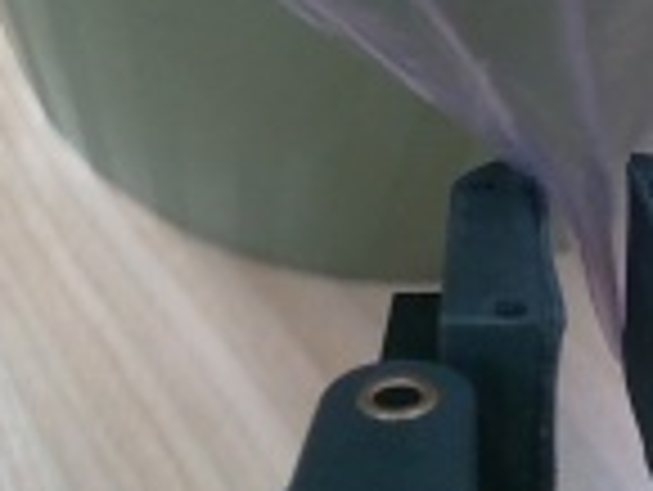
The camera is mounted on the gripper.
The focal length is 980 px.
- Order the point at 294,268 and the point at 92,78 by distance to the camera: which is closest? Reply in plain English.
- The point at 92,78, I think.
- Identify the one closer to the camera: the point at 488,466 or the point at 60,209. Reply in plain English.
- The point at 488,466 is closest.
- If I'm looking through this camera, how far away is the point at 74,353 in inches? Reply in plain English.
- Around 7 inches.
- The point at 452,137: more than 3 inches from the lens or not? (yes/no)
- Yes
